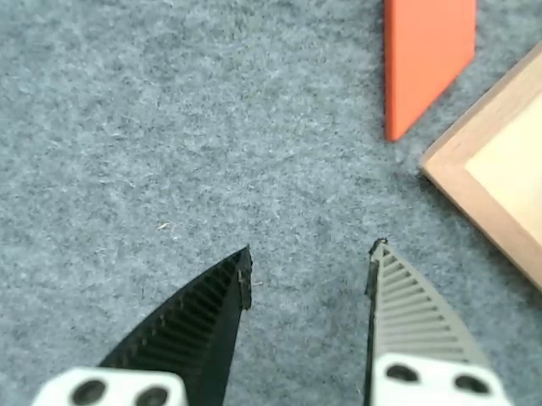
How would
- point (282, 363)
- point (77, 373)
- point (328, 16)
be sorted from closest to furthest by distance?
point (77, 373) < point (328, 16) < point (282, 363)

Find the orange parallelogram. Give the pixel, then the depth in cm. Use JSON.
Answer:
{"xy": [425, 50], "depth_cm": 11.7}

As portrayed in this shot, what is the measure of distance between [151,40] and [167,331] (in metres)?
0.094

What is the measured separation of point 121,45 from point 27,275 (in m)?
0.095

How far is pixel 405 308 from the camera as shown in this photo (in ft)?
0.298

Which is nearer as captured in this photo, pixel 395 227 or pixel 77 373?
pixel 77 373

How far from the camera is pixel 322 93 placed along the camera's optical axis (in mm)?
130

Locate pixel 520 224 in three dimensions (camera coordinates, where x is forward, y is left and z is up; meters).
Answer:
(0.129, -0.083, -0.007)

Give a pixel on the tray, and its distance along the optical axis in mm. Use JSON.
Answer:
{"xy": [476, 144], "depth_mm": 124}

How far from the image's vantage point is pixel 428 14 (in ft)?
0.376

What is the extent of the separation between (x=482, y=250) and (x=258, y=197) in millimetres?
84

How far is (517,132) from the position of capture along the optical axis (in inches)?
5.08

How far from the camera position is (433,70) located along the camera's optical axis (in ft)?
0.389

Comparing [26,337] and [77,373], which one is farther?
[26,337]

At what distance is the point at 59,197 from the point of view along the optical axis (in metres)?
0.142

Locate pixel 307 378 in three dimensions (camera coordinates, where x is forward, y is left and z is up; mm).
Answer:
(154, -15, -70)

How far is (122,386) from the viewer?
69mm

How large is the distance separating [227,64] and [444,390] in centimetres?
11.1

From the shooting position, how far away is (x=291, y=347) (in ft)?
0.497
